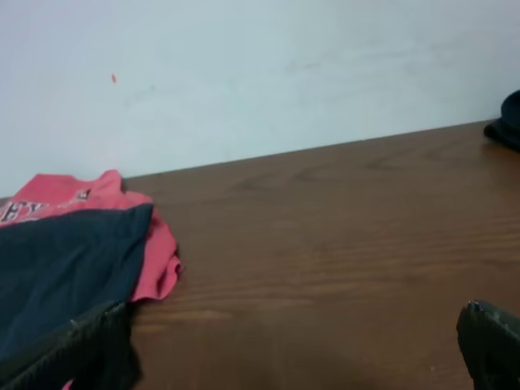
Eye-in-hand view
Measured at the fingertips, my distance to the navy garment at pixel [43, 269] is 0.353 meters.
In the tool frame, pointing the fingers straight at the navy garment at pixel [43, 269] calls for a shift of 0.249 meters to the left and 0.144 meters down.
